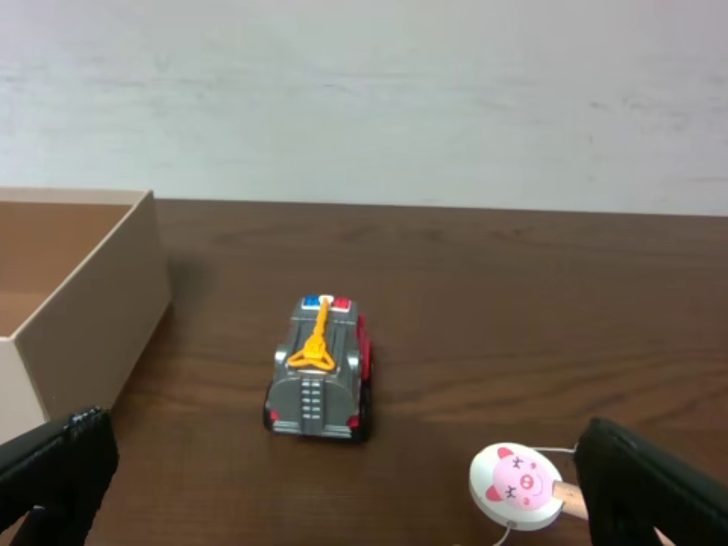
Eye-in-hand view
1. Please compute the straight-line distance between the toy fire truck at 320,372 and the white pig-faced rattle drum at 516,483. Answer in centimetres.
12.0 cm
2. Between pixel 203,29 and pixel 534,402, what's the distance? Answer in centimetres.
48.2 cm
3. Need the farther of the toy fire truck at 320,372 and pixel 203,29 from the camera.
Pixel 203,29
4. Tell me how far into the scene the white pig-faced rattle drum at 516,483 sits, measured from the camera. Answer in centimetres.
26.7 cm
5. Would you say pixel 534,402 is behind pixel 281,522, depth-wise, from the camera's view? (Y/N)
Y
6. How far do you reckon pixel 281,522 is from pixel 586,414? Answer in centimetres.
20.8 cm
